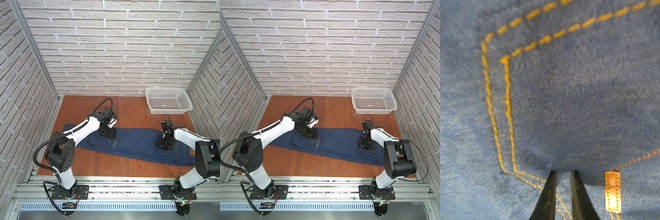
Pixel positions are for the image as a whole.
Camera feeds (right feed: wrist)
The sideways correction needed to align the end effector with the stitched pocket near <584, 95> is 1.1 centimetres right.
